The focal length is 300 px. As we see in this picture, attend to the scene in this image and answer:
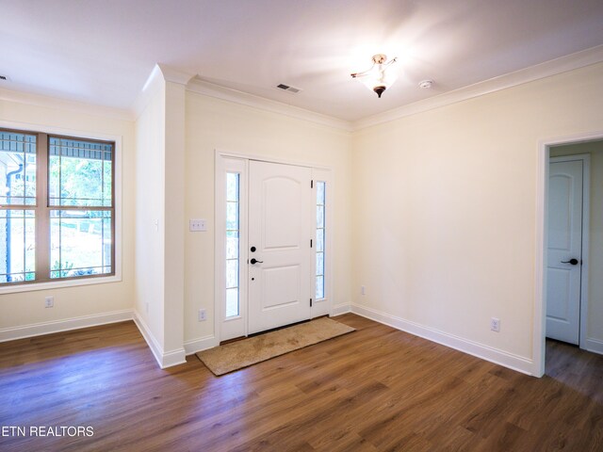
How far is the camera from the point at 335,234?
4.48m

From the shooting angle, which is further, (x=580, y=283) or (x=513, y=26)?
(x=580, y=283)

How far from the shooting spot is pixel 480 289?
10.5 feet

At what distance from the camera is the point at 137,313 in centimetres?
407

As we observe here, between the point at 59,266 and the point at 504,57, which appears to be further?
the point at 59,266

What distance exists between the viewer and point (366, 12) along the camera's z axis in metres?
2.04

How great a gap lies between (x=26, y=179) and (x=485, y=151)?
17.2 feet

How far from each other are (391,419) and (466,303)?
1.69 metres

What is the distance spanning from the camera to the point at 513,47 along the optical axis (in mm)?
2459

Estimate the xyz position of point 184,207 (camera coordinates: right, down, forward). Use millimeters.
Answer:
(-1187, -186, 3055)

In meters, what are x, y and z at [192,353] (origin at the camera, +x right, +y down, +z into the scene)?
(-1.15, 1.35, 3.19)

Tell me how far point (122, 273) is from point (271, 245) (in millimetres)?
2174

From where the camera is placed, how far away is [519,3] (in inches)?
76.7

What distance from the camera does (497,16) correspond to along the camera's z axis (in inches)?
81.7

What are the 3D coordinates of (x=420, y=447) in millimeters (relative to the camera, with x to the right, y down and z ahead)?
(776, 1444, 1964)

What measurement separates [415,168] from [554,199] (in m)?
1.66

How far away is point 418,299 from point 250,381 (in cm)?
224

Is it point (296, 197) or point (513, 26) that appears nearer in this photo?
point (513, 26)

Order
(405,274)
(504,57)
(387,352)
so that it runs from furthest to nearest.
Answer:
(405,274) > (387,352) > (504,57)

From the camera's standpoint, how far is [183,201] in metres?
2.98

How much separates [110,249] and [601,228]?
599cm

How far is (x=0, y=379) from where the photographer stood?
2666 mm

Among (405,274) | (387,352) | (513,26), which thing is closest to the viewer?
(513,26)
